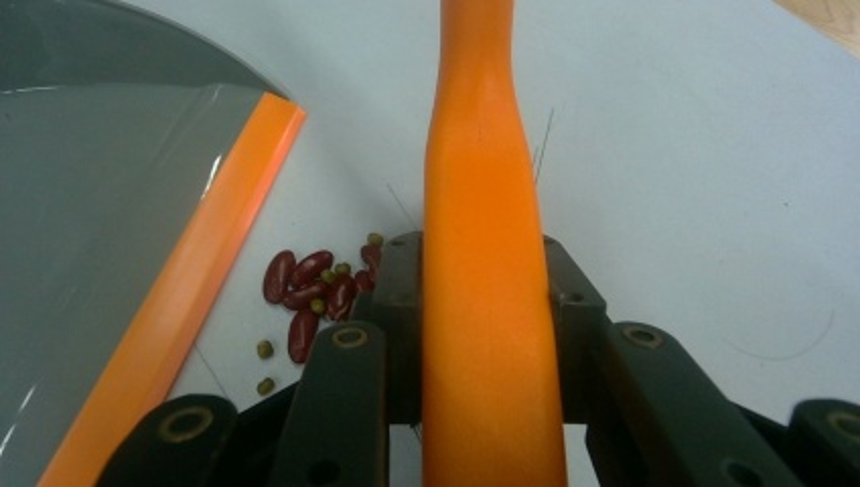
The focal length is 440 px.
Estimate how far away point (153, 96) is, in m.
0.168
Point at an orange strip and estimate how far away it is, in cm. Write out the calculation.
Position in the image: (134, 380)
Edge pixels: (154, 286), (205, 316)
Span in pixels = √((205 − 154)² + (316 − 286)²) = 59 px
Real span ≈ 1.8 cm
Distance = focal length × real span / span in pixels = 440 × 1.8 / 59 = 13.4 cm
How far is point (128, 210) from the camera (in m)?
0.149
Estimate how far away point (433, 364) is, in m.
0.074
